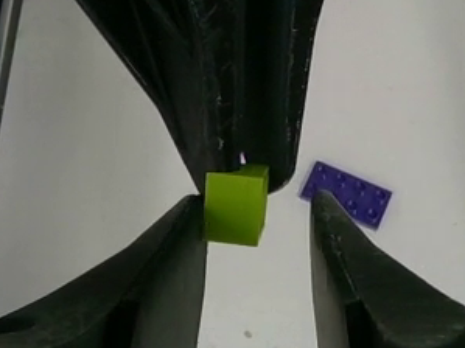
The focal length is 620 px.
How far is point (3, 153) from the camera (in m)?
0.50
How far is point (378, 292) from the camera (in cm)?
8.6
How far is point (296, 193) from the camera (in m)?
0.48
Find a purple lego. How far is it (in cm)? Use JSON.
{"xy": [364, 199], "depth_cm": 46.7}
